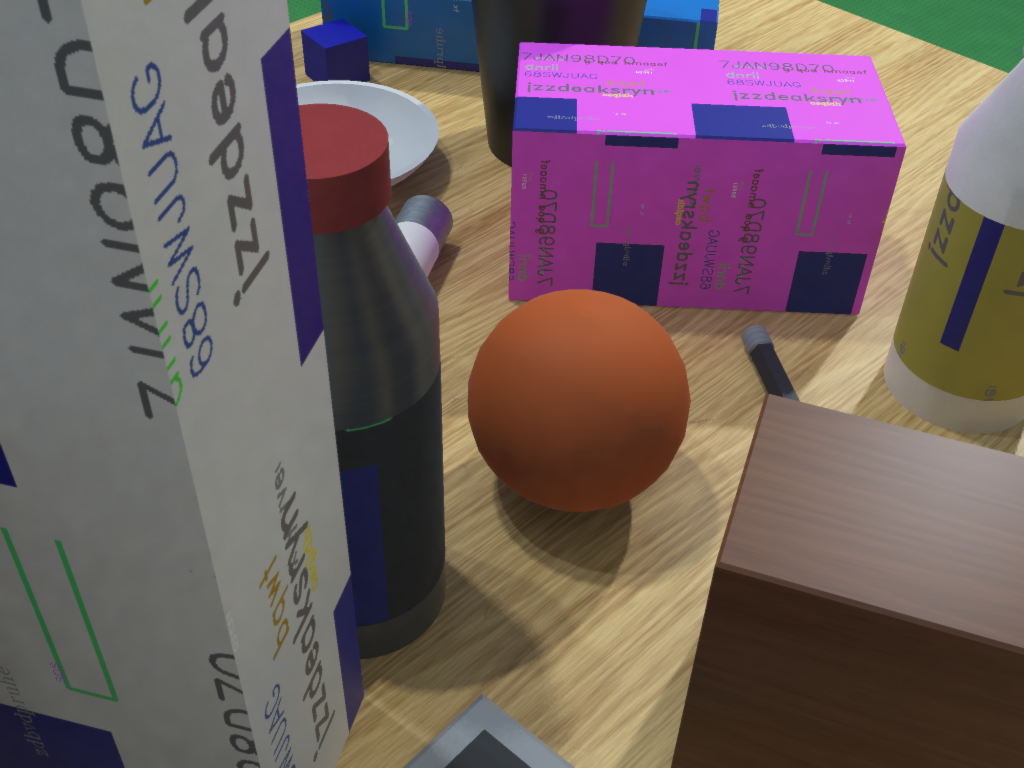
**Question:** Quick one: how much further out is the block seen at column 335, row 52 than the box seen at column 700, row 176?
[A] 27.3 cm
[B] 4.0 cm
[C] 7.6 cm
[D] 14.4 cm
**Answer:** [D]

**Question:** Quick one: how much further out is the ball seen at column 578, row 400 than the spot at pixel column 1, row 18?
[A] 18.5 cm
[B] 27.8 cm
**Answer:** [A]

**Question:** Quick one: how much further out is the spot at pixel column 503, row 510 than the spot at pixel column 49, row 494?
[A] 81.0 cm
[B] 28.5 cm
[C] 16.9 cm
[D] 48.1 cm
**Answer:** [C]

**Question:** Quick one: how much further out is the spot at pixel column 500, row 158 than the spot at pixel column 300, row 598?
[A] 17.5 cm
[B] 26.9 cm
[C] 41.5 cm
**Answer:** [B]

**Question:** Quick one: how much further out is the spot at pixel column 717, row 184 than the spot at pixel column 243, row 490?
[A] 20.1 cm
[B] 64.2 cm
[C] 35.9 cm
**Answer:** [A]

**Question:** What is the Euclidean distance between the ball seen at column 578, row 400 and the block seen at column 335, row 52?
[A] 29.4 cm
[B] 60.0 cm
**Answer:** [A]

